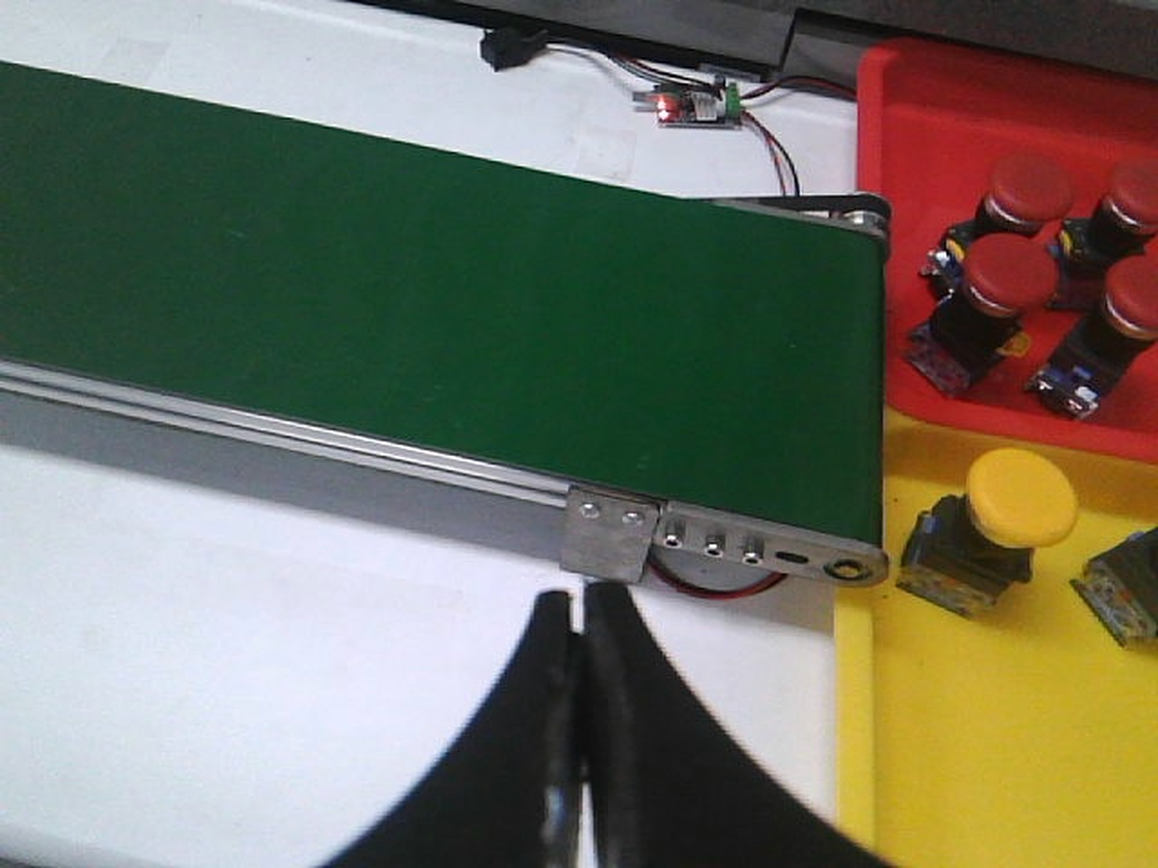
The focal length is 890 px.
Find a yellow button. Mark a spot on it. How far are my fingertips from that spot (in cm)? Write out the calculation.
Where the fingertips would meet: pixel (596, 657), depth ~ 11.7 cm
Yellow button: pixel (1019, 496), depth ~ 31.1 cm
Forward = object depth - fingertip depth = 31.1 - 11.7 = 19.4 cm
Right of the fingertips ~ 15.1 cm
Down from the fingertips ~ -0.3 cm
Straight-line distance = sqrt(forward**2 + right**2 + down**2) = sqrt(19.4**2 + 15.1**2 + (-0.3)**2) = 24.6 cm
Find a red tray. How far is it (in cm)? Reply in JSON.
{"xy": [923, 109], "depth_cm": 52.5}
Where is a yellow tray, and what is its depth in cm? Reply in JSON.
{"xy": [977, 726], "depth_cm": 34.3}
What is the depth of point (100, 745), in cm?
31.9
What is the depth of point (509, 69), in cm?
53.9
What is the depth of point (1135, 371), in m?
0.436
